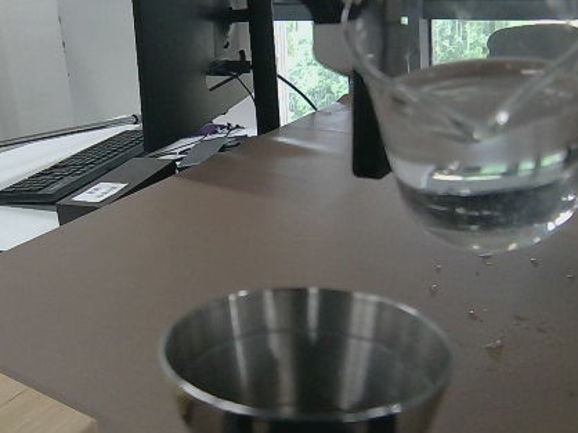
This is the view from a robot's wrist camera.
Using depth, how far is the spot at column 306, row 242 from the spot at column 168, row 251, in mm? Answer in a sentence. It comes to 142 mm.
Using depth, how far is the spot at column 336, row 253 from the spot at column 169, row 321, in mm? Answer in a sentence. It comes to 188 mm.
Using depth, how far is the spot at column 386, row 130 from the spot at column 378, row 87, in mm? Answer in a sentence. It comes to 11 mm.
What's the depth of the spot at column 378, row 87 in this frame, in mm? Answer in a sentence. That's 137 mm.
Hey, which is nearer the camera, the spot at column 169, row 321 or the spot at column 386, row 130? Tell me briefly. Closer: the spot at column 386, row 130
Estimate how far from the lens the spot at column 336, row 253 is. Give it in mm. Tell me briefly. Around 634 mm.
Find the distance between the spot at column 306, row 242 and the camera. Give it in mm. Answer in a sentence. It's about 661 mm away.
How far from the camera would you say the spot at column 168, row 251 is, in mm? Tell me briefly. Somewhere near 655 mm.
